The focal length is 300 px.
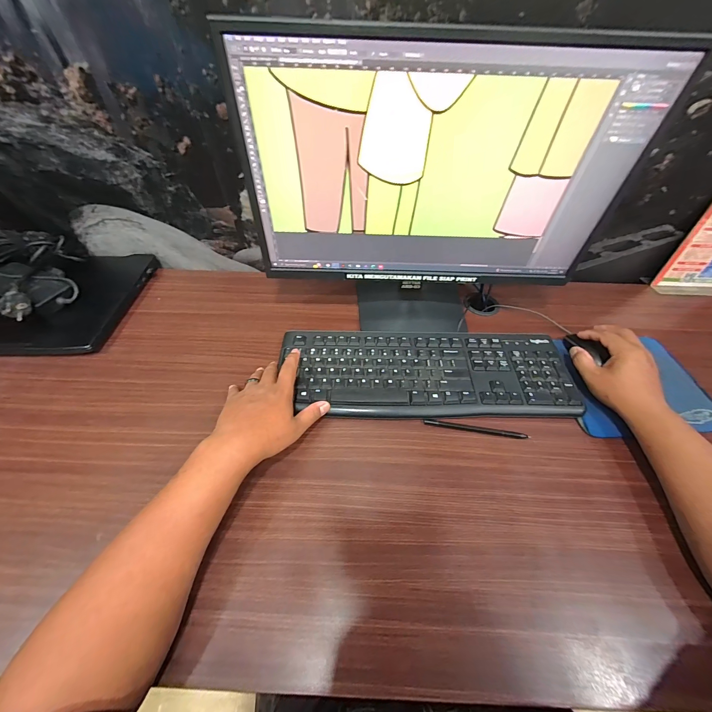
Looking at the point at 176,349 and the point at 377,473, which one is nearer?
the point at 377,473

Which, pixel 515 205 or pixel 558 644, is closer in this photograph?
pixel 558 644

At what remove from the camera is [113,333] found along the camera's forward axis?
0.52 m

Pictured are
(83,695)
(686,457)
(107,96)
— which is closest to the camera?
(83,695)

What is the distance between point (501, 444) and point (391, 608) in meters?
0.23

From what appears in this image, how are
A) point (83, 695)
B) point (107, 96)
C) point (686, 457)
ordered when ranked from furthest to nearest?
1. point (107, 96)
2. point (686, 457)
3. point (83, 695)

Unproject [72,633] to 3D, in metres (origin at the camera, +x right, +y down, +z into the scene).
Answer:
(-0.208, 0.204, 0.223)

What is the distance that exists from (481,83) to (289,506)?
0.51 meters

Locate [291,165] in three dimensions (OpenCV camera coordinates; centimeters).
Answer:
(-8.2, -24.1, 38.5)

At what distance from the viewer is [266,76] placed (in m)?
0.32

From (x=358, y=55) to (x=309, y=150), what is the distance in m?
0.10

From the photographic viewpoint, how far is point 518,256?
0.47 m

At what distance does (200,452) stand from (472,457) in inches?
12.76

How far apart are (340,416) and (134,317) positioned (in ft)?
1.41

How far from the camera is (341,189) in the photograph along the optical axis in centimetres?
40.5

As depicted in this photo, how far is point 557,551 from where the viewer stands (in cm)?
33.2

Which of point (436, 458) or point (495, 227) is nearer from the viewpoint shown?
point (436, 458)

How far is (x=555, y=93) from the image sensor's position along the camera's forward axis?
32.9 cm

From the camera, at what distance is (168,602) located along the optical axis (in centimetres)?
25.4

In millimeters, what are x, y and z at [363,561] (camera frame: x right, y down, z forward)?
(8, 217, 321)

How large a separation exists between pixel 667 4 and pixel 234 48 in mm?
496

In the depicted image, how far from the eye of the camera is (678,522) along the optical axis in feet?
1.12

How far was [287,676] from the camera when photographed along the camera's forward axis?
10.38 inches
